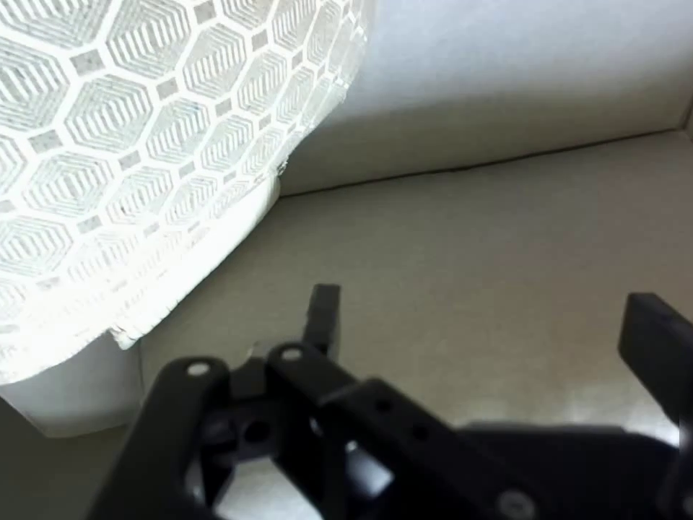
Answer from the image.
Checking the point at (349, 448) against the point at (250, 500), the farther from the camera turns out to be the point at (250, 500).
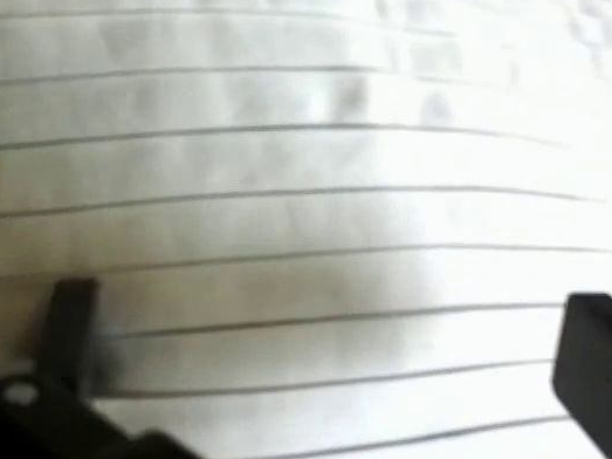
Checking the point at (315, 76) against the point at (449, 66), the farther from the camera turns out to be the point at (449, 66).
